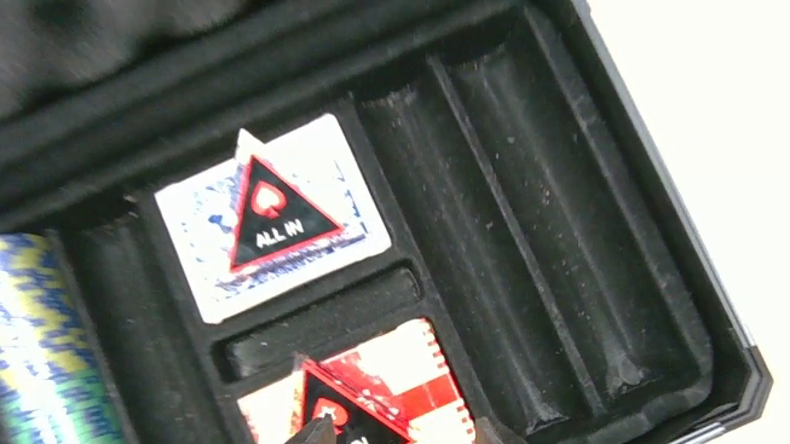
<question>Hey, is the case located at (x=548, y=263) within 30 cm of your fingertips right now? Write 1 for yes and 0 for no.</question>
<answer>1</answer>
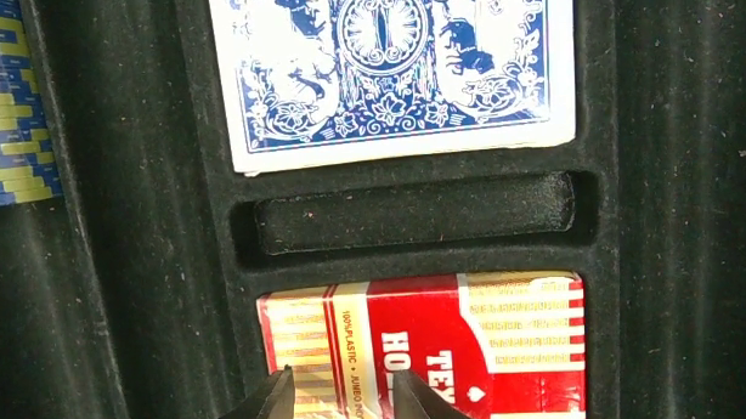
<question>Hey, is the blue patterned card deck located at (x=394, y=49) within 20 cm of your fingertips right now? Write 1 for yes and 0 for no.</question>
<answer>1</answer>
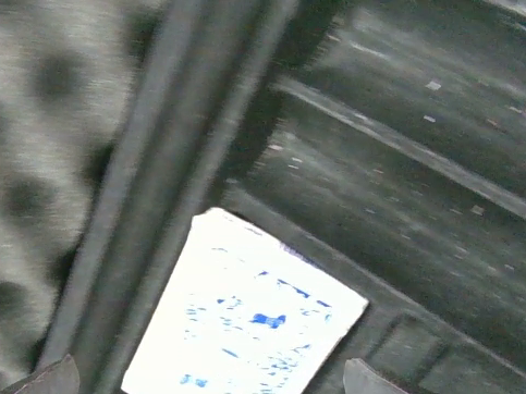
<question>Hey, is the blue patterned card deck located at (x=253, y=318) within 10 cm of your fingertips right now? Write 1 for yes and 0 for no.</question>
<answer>1</answer>
